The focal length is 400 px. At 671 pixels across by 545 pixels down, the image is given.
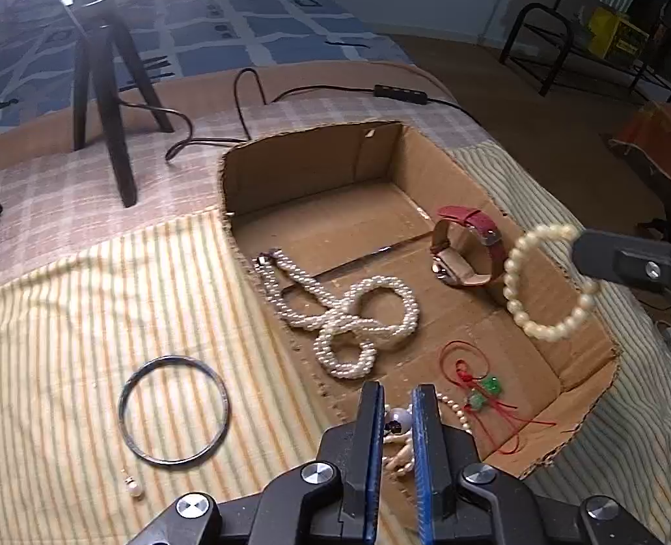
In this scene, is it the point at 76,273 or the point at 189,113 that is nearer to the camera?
the point at 76,273

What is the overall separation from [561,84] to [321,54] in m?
1.757

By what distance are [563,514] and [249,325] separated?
0.724ft

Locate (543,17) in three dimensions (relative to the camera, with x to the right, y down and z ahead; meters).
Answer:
(1.016, -1.360, 1.578)

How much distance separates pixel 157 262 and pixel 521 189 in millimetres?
356

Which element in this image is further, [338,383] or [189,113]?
[189,113]

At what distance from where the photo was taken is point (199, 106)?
0.415 metres

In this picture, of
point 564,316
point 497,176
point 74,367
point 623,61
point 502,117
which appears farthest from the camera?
point 623,61

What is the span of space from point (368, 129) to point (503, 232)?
0.137 m

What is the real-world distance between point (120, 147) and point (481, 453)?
14.18 inches

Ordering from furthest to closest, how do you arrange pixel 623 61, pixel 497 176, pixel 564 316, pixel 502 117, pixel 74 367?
pixel 623 61, pixel 502 117, pixel 497 176, pixel 564 316, pixel 74 367

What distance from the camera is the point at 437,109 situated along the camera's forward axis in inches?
18.95

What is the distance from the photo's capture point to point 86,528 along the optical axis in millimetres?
161

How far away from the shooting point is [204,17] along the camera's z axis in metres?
0.676

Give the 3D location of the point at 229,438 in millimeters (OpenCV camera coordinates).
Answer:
(-63, 93, 210)

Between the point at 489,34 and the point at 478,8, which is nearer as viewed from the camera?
the point at 478,8

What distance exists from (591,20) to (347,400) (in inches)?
90.06

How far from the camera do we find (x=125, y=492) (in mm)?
179

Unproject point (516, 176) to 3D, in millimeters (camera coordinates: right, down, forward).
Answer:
(196, -109, 402)

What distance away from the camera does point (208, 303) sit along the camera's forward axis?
0.262m

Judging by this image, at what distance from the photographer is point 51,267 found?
0.252 m

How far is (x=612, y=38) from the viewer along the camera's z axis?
1.413 m

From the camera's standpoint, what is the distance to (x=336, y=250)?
0.297 meters
